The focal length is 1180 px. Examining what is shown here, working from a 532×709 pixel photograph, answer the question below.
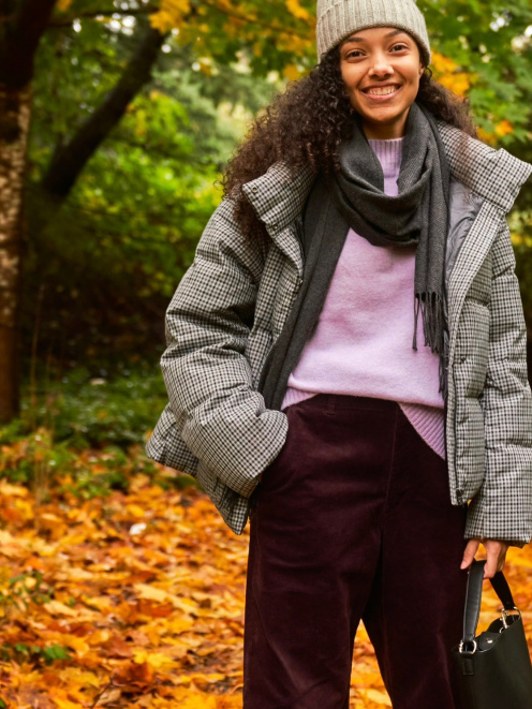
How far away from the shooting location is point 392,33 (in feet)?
8.24

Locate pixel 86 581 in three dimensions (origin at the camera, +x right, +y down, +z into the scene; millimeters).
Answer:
(-806, 1022, 5300)

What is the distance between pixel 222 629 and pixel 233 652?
25cm

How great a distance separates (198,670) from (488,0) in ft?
15.5

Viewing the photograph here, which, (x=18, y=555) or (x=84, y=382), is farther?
(x=84, y=382)

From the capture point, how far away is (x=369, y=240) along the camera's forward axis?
97.8 inches

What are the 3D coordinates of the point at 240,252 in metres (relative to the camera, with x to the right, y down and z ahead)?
(-0.05, -0.21, 2.52)

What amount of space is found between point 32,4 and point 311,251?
231 inches

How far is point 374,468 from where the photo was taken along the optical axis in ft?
8.04

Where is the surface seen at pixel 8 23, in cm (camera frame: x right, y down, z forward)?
(-165, -212, 797)

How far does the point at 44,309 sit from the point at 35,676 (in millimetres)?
9554

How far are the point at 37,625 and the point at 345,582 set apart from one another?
90.8 inches

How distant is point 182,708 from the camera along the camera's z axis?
4.04 m

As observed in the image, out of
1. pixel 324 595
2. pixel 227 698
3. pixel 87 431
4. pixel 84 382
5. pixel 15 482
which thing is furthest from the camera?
pixel 84 382

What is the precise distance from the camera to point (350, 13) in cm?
250

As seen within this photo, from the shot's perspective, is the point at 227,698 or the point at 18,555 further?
the point at 18,555

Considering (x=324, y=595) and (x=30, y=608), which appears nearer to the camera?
(x=324, y=595)

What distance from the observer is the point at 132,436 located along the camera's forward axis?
8.79 meters

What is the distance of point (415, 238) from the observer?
2.48 metres

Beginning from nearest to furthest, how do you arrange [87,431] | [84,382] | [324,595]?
[324,595]
[87,431]
[84,382]

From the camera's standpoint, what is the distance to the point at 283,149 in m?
2.52

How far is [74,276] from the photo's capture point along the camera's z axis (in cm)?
1381

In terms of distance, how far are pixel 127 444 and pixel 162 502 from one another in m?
1.36
